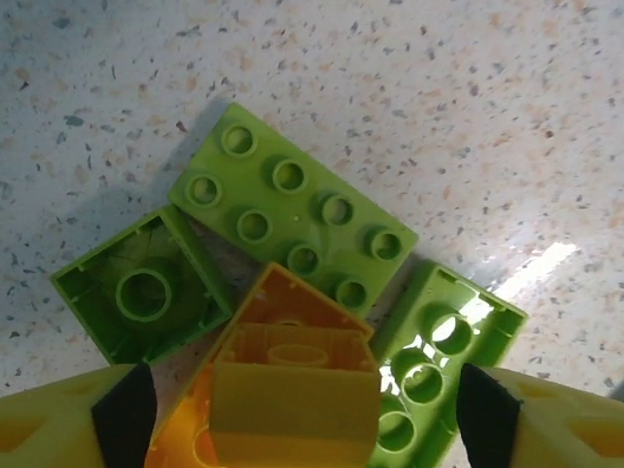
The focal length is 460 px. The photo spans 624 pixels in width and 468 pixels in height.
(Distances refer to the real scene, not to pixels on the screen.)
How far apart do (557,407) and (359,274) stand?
0.203ft

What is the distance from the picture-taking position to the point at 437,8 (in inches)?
5.17

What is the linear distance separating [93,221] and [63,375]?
46 millimetres

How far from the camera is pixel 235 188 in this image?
12.2 centimetres

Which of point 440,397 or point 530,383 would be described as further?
point 440,397

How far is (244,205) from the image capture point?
0.123 metres

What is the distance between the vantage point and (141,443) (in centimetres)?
8.8

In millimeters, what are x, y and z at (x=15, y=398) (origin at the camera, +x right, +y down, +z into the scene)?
(-48, 26, 73)

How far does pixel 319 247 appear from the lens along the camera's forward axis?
12.5cm

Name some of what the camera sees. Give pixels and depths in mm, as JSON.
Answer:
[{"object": "orange brick", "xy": [277, 333], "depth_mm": 103}]

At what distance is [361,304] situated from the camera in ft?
0.409

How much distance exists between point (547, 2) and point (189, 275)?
0.130 metres

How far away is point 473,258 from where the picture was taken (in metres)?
0.141

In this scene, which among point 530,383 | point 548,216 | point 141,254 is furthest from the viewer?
point 548,216

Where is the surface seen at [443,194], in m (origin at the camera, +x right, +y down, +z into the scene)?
(0.039, -0.012, 0.138)

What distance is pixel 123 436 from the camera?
79mm

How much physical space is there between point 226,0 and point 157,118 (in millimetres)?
38

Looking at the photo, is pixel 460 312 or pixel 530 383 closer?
pixel 530 383
